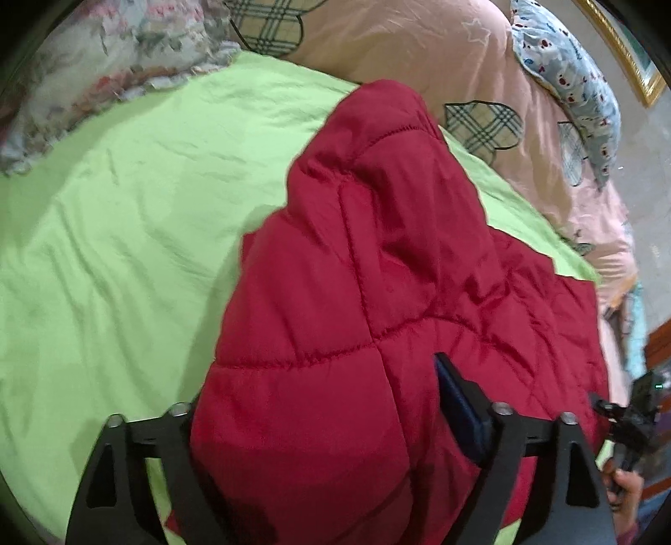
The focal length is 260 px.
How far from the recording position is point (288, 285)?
4.00 inches

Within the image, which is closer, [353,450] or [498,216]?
[353,450]

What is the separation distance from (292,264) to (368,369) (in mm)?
52

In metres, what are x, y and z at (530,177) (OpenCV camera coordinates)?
(0.508, -0.275, 0.503)

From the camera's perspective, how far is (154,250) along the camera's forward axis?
0.17m

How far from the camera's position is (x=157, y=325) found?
14.4 centimetres

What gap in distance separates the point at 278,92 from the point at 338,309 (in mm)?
397

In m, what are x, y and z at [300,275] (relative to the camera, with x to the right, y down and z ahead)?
(-0.014, -0.003, 0.104)

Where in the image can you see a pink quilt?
(420,50)

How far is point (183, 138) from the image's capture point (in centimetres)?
23.4

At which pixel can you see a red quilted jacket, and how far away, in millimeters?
[378,315], 105 millimeters

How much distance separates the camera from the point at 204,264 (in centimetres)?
18.1

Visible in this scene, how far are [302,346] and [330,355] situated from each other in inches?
0.43

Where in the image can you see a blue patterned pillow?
[575, 71]

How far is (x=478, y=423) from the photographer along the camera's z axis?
63 millimetres

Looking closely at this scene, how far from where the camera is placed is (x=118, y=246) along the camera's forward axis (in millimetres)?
152

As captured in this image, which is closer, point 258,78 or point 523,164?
point 258,78

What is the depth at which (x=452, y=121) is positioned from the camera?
443 mm

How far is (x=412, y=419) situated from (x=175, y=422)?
86 mm
